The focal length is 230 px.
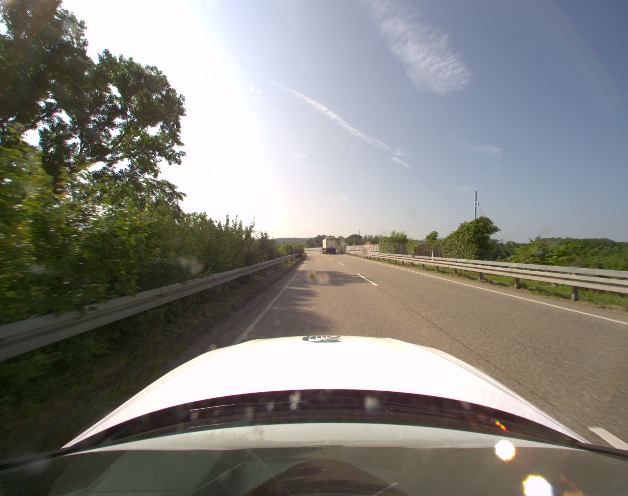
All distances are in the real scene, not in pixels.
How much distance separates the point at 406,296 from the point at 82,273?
23.6ft

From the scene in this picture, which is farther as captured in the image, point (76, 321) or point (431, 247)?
point (431, 247)

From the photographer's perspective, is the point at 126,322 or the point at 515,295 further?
the point at 515,295

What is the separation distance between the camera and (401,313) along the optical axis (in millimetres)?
5438

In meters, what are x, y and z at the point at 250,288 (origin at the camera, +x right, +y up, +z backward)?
(-2.31, -1.42, -8.04)

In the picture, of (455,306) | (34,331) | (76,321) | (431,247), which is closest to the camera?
(34,331)

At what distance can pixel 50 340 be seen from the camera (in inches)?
92.1

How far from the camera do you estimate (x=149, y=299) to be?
3748mm

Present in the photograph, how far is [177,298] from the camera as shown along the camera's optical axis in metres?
4.40

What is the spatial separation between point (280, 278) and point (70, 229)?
30.5 feet

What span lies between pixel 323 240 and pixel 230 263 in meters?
59.5

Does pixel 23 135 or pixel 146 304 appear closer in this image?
pixel 23 135

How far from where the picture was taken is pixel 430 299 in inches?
271

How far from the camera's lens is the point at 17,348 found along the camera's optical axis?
2073 millimetres

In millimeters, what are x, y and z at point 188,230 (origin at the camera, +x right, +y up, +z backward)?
(-2948, 353, -5331)

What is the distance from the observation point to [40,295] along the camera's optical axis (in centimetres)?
220

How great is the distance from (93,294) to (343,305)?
16.6 ft

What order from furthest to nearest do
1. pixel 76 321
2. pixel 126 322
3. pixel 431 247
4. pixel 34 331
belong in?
pixel 431 247
pixel 126 322
pixel 76 321
pixel 34 331

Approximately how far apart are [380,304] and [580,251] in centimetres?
1393

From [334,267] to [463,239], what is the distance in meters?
9.71

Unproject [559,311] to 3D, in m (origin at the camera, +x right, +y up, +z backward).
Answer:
(5.58, -1.49, -5.44)

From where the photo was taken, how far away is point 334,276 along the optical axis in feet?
42.0

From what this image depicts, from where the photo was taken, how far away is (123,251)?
3056 mm
